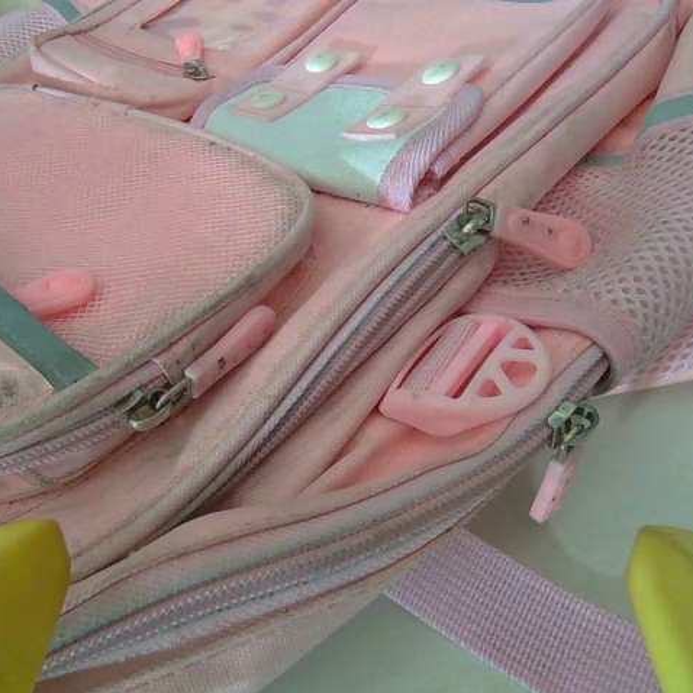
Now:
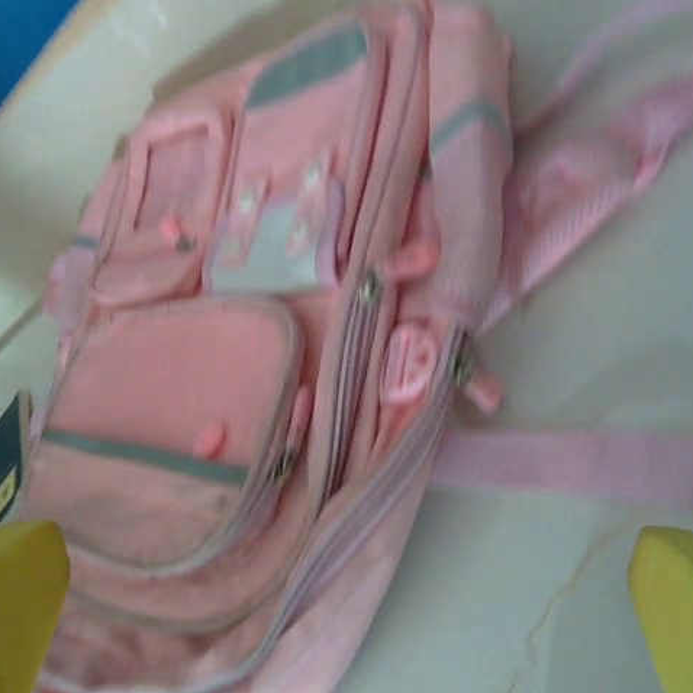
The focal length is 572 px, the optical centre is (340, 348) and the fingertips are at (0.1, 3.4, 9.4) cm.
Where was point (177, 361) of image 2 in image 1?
[88, 175]
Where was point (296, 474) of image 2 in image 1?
[168, 429]
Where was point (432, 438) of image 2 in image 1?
[466, 510]
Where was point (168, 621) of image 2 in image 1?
out of view
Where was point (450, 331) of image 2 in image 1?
[584, 358]
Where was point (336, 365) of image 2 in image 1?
[350, 303]
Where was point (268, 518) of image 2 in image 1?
[69, 475]
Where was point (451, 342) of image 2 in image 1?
[580, 376]
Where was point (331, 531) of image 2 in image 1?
[178, 578]
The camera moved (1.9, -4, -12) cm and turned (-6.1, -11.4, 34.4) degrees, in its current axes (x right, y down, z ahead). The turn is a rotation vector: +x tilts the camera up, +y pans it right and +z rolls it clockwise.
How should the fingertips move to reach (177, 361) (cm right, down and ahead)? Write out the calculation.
Match in image 1: (88, 175)
Lens distortion: small
Corrected for the turn = (88, 175) rotated by (6.1, 11.4, -34.4) degrees = (138, 260)
Shift in y = 260 - 361 = -101 px
Pixels from centre = 260 - 348 = -88 px
Depth = (focal length * move down - pixels from centre * move ahead) / shift = (572 * (-4) - (-88) * (-12)) / (-101) = (-2288 - 1056) / (-101) = -3344 / (-101) = 33.1 cm
Right of the camera = (x - centre x) * depth / focal length = (177 - 340) * 33.1 / 572 = -9.4 cm
Down from the camera = (y - centre y) * depth / focal length = (361 - 348) * 33.1 / 572 = 0.8 cm
From the fingertips = (right, down, depth) - fingertips = (-9.4, 0.8, 33.1) - (0.1, 3.4, 9.4) = (-9.5, -2.6, 23.7) cm
Between the fingers? no
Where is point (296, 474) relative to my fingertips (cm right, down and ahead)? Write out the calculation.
Match in image 1: (168, 429)
Lens distortion: small
Corrected for the turn = (168, 429) rotated by (6.1, 11.4, -34.4) degrees = (336, 416)
Shift in y = 416 - 474 = -58 px
Pixels from centre = 416 - 348 = 68 px
Depth = (focal length * move down - pixels from centre * move ahead) / shift = (572 * (-4) - 68 * (-12)) / (-58) = (-2288 - (-816)) / (-58) = -1472 / (-58) = 25.4 cm
Right of the camera = (x - centre x) * depth / focal length = (296 - 340) * 25.4 / 572 = -2.0 cm
Down from the camera = (y - centre y) * depth / focal length = (474 - 348) * 25.4 / 572 = 5.6 cm
From the fingertips = (right, down, depth) - fingertips = (-2.0, 5.6, 25.4) - (0.1, 3.4, 9.4) = (-2.1, 2.2, 16.0) cm
Between the fingers? no
